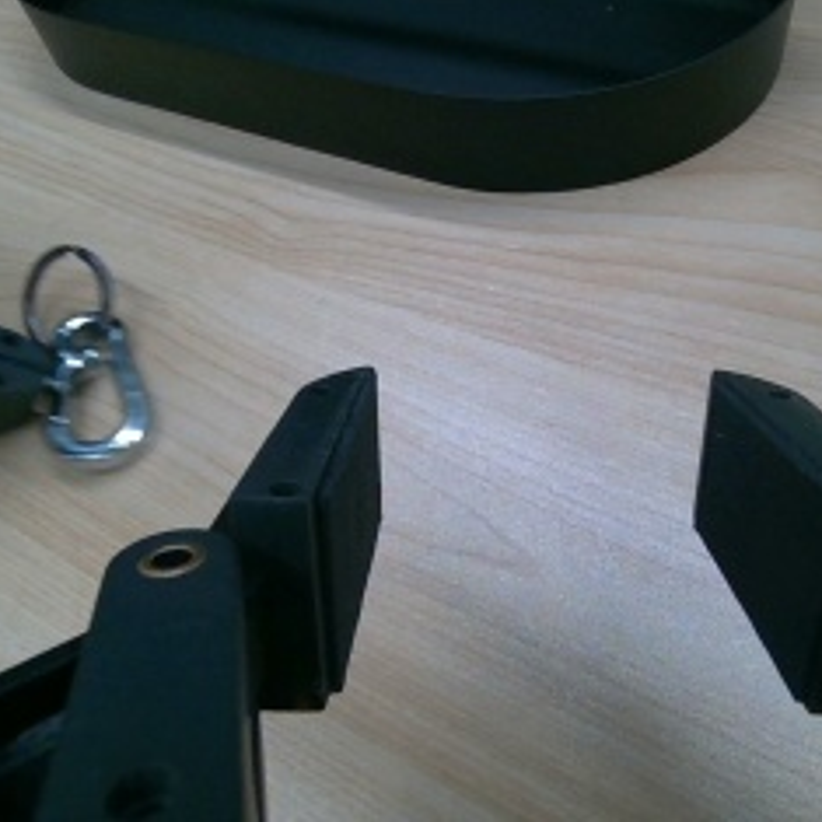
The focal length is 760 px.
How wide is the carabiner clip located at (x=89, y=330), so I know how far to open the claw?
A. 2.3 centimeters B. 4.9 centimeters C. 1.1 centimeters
A
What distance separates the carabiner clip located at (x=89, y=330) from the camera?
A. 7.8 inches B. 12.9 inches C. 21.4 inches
A
